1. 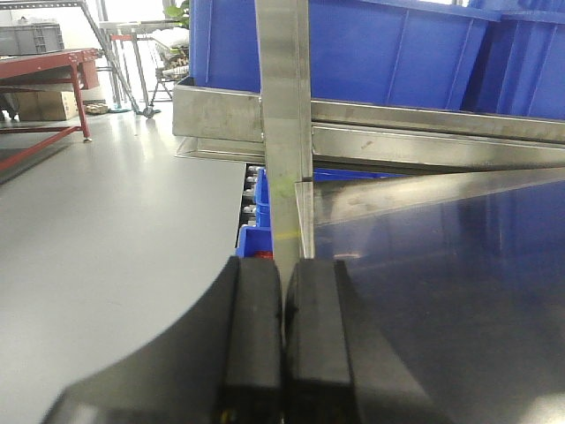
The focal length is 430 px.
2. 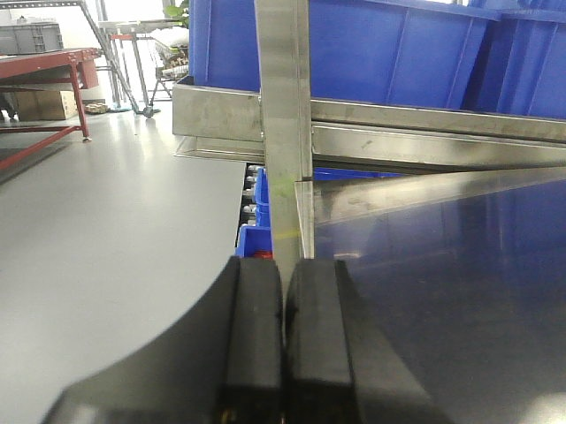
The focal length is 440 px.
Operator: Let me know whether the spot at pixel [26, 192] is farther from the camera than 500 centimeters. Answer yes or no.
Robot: no
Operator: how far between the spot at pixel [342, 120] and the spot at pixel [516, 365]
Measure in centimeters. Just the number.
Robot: 40.3
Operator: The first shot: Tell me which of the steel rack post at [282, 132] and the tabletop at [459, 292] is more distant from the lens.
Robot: steel rack post
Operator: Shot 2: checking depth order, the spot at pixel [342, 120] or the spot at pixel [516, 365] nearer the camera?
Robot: spot at pixel [516, 365]
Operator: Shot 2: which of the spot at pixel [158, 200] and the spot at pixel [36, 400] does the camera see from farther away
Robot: spot at pixel [158, 200]
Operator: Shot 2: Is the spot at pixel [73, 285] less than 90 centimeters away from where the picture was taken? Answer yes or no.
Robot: no
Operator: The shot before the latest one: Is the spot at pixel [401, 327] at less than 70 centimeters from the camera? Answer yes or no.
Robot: yes
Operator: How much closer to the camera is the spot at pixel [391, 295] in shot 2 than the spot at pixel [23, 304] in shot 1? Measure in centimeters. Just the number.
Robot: 134.6
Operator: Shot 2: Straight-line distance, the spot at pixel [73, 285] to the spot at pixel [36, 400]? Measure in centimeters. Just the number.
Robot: 56.7
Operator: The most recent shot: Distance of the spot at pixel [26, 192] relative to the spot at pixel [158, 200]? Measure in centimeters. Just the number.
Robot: 86.3
